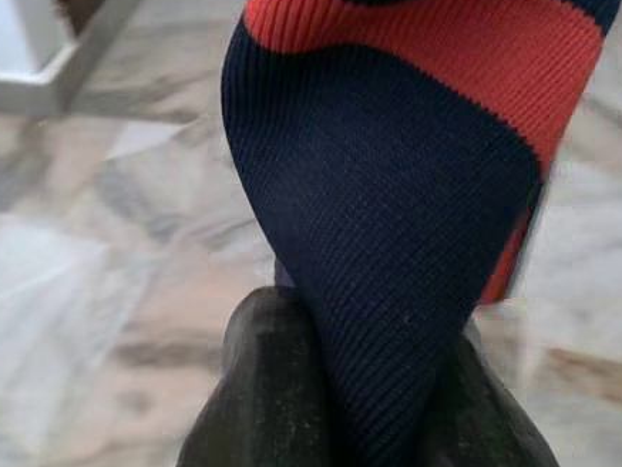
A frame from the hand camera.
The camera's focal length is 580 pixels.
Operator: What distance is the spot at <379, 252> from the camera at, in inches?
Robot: Around 2.5in
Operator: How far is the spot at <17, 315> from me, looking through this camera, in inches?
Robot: Around 36.6in
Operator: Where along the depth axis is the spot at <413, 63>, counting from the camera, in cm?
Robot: Around 6.6cm
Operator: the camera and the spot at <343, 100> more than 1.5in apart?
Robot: Yes
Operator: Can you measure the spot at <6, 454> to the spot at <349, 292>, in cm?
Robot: Around 89.5cm
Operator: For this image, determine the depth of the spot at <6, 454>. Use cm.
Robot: Around 79.1cm
